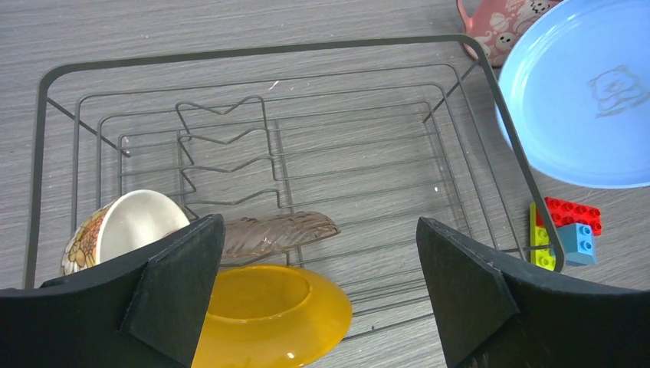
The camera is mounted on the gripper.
Should the camera pan right to bring the light blue plate at (574, 80) to the centre of the shot? Answer: Yes.
To centre the light blue plate at (574, 80) in a zoomed-in view, which direction should the view window pan, right or left? Answer: Right.
